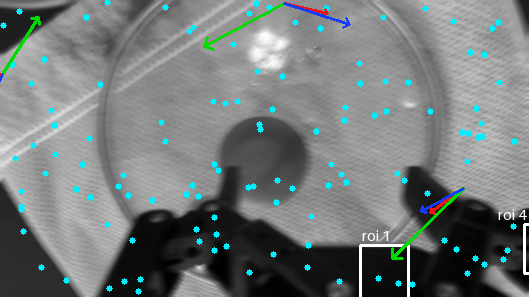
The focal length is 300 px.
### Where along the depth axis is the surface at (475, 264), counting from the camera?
Approximately 79 mm.

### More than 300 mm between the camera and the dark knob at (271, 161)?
no

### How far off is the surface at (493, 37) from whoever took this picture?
Estimated at 210 mm.

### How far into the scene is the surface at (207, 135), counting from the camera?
Close to 242 mm.

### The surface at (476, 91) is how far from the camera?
About 221 mm.

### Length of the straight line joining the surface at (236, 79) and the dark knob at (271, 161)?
Best guess: 75 mm.

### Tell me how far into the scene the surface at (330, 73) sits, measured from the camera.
223 mm, roughly.

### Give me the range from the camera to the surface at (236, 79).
About 228 mm.

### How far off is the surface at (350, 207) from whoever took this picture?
Close to 255 mm.

